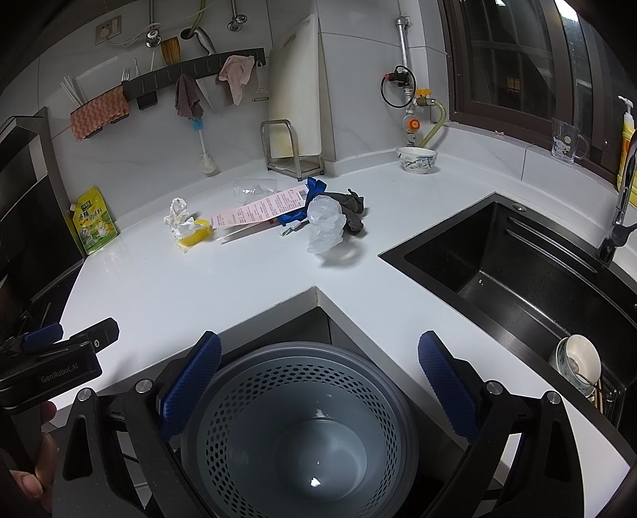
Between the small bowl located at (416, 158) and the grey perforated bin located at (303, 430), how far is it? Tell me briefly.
Close to 0.68 m.
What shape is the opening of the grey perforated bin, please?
The opening of the bin is round.
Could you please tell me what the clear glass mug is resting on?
The windowsill
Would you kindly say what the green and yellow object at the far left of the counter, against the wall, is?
A green and yellow packet
